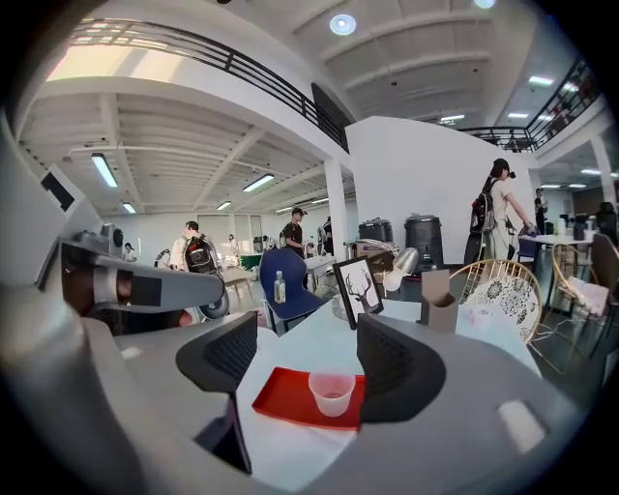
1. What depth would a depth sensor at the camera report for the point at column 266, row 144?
7.3ft
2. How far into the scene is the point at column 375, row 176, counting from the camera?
8.8ft
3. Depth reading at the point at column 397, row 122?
7.3ft
